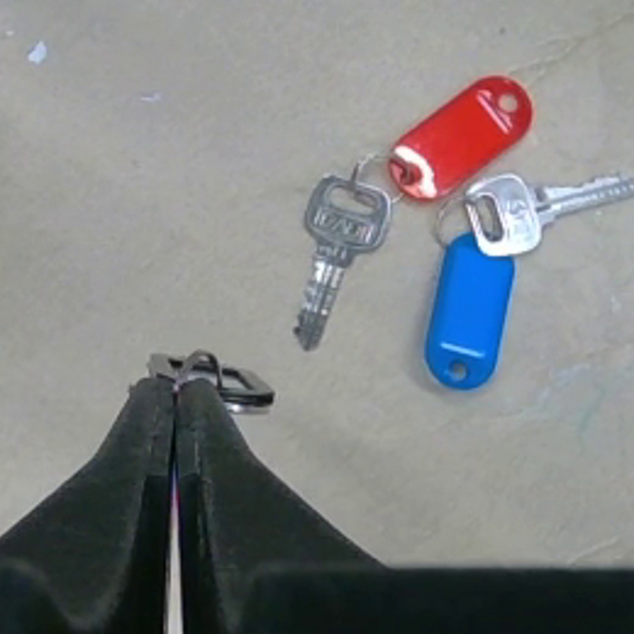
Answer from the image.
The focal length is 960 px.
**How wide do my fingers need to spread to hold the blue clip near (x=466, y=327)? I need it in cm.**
About 2.1 cm across.

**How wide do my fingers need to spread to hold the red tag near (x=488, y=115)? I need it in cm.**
About 2.1 cm across.

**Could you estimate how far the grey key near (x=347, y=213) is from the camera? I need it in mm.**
It's about 290 mm away.

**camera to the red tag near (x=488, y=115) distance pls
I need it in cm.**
The camera is 28.9 cm from the red tag near (x=488, y=115).

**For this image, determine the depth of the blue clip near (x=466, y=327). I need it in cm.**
It's 28.3 cm away.

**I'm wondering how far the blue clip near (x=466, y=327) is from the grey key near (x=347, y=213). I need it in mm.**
Looks like 49 mm.

